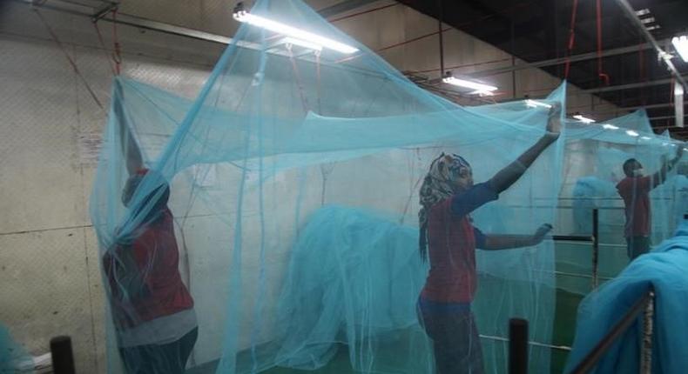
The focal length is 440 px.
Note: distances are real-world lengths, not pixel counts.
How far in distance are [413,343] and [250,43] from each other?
175 centimetres

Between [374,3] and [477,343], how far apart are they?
4384 millimetres

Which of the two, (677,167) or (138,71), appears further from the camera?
(677,167)

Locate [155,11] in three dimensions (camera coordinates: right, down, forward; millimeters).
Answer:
(-1397, -1300, 3295)

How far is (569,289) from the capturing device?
5.11 meters

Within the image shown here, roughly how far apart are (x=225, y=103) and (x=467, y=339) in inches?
55.9

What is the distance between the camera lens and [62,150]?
287 centimetres

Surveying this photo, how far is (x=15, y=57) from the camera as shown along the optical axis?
265 centimetres

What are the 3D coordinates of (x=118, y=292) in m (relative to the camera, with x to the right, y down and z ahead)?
(-0.95, 0.45, 1.88)

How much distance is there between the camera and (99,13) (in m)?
2.89

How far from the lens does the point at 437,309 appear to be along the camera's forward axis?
1949 mm

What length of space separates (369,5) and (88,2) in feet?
10.7

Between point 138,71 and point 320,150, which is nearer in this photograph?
point 320,150

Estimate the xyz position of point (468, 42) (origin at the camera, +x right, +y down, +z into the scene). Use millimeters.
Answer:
(1886, -2204, 6762)

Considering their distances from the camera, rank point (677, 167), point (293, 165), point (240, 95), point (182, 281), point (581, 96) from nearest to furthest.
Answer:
point (240, 95)
point (182, 281)
point (293, 165)
point (677, 167)
point (581, 96)

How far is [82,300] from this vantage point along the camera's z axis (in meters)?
2.93

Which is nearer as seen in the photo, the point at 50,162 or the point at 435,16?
the point at 50,162

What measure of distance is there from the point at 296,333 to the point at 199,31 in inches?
95.8

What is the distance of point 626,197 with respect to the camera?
4.43 meters

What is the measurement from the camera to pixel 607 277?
499 cm

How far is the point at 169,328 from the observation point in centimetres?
184

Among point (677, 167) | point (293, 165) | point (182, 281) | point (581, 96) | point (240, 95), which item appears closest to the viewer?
point (240, 95)

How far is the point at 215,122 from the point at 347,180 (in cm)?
127
